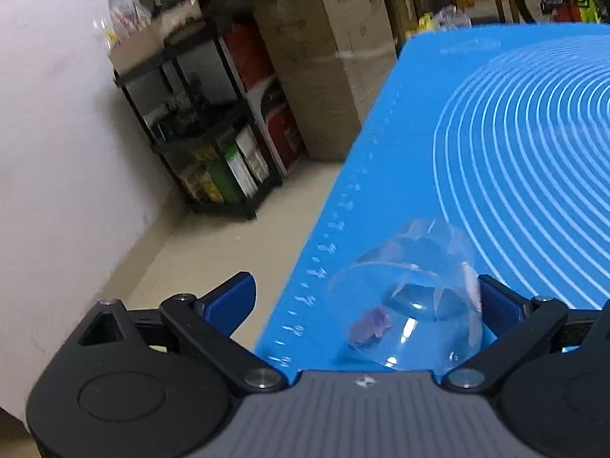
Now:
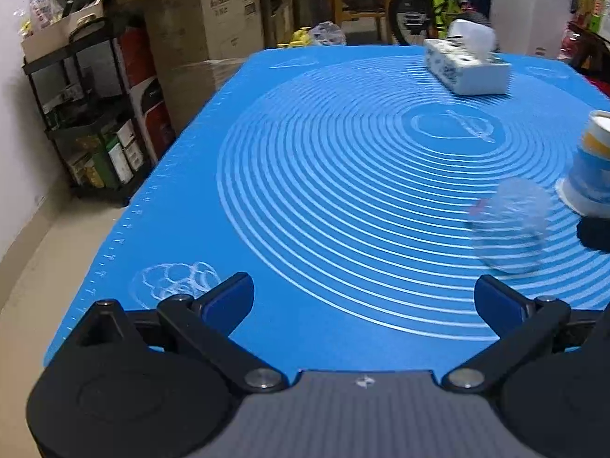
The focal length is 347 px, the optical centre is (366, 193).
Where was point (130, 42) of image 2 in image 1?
[239, 41]
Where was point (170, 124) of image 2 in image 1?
[296, 128]
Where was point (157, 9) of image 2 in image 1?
[267, 0]
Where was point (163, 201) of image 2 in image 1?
[355, 278]
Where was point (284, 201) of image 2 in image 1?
[585, 277]
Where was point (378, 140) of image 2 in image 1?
out of view
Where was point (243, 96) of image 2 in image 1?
[426, 90]
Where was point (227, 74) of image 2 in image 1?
[360, 68]
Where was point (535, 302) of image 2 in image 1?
on the gripper
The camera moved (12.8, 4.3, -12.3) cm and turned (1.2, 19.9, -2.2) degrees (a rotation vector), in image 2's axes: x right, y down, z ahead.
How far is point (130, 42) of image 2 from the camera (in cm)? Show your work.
In image 1: (239, 41)
Lens distortion: too large to triangulate
Depth ≈ 85.5 cm
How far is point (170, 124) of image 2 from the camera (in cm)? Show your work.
In image 1: (296, 128)
Lens distortion: too large to triangulate
Depth ≈ 114.6 cm
